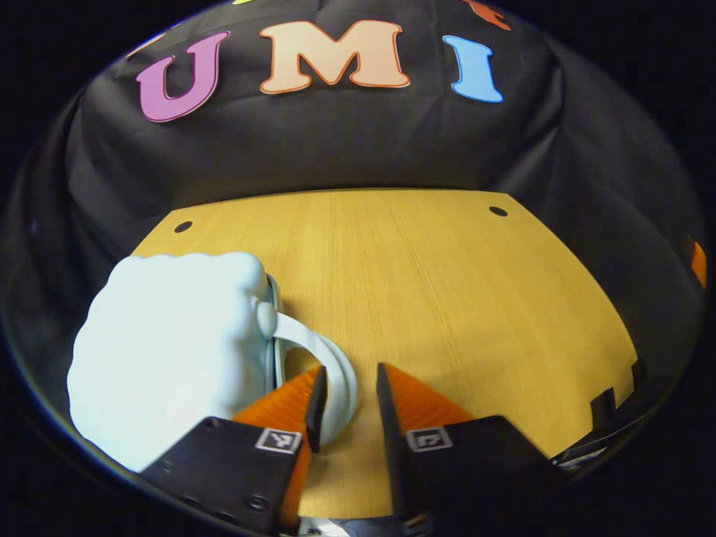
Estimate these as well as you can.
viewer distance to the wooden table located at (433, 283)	370 millimetres.
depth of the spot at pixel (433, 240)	454 millimetres.
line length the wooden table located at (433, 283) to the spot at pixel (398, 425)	316 millimetres.
